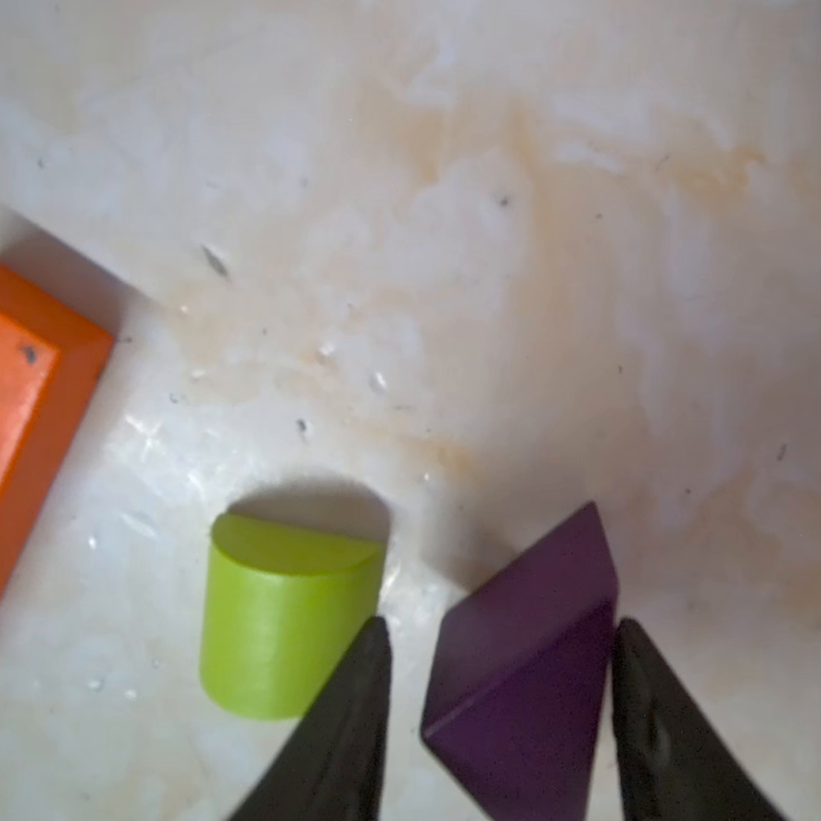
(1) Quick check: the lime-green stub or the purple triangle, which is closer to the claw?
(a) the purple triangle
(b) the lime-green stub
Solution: (a)
